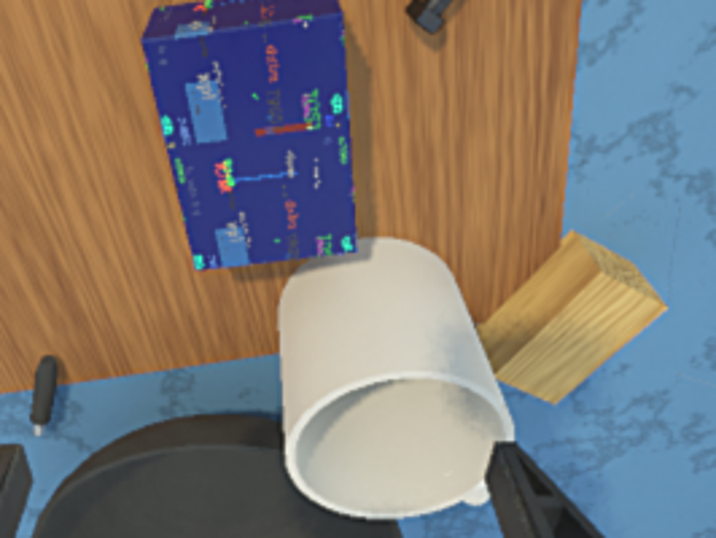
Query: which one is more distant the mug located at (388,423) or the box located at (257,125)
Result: mug
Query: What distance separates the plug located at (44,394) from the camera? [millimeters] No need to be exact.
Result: 297
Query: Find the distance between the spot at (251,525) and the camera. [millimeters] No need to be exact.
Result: 386
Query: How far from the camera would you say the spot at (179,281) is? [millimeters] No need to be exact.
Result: 281
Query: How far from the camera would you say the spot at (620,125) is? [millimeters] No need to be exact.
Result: 268
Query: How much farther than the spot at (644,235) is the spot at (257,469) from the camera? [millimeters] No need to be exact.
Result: 54
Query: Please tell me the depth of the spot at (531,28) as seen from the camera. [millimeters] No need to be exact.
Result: 237
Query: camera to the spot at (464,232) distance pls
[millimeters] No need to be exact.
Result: 286
